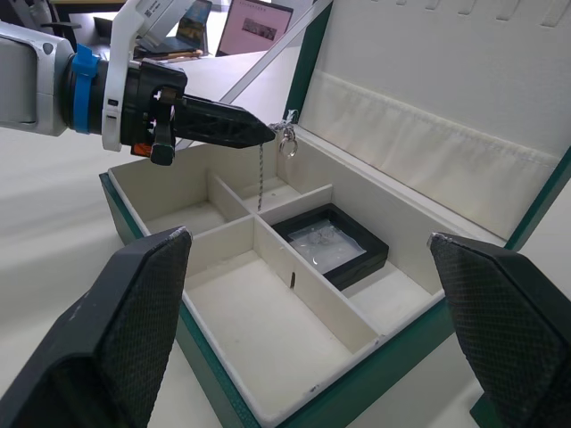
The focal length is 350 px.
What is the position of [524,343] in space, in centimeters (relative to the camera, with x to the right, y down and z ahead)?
(4.5, 2.4, 6.5)

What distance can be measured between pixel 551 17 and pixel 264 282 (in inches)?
9.10

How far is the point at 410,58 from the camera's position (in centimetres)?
24.9

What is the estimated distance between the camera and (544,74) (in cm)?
19.0

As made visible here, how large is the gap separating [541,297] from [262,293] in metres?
0.196

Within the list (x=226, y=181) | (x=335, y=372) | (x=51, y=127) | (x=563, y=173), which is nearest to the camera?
(x=335, y=372)

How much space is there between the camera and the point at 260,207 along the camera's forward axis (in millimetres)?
323

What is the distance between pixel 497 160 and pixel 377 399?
15.9 centimetres

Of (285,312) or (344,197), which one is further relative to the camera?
(344,197)

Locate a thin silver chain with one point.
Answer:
(261, 183)

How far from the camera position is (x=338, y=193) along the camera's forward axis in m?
0.298

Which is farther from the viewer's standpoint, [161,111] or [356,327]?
[161,111]

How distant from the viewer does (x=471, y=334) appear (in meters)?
0.082

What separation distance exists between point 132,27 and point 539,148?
0.244 metres

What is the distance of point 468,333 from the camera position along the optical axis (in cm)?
8.3

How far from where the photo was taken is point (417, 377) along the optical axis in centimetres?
20.3

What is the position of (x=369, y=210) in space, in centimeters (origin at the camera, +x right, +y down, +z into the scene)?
(6.7, -0.2, 27.5)

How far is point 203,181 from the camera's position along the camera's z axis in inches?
12.42
